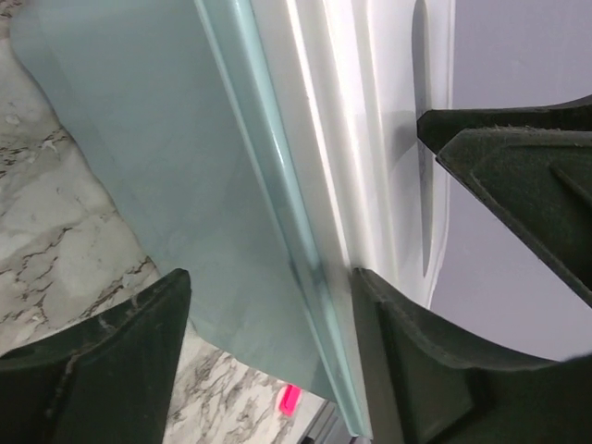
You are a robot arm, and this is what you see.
Q: Is the spot at pixel (118, 250) at a shallower depth than the spot at pixel (496, 249)? Reply YES or NO.
A: YES
Q: depth from camera for the spot at pixel (254, 336)
A rough figure will do. Spell it out.
A: twenty-three centimetres
Q: Say the depth of the spot at pixel (222, 328). A rough figure will do. Spell it out.
A: twenty-six centimetres
Q: What is the depth value of the spot at pixel (318, 308)? A rough figure will do. Spell it out.
A: sixteen centimetres
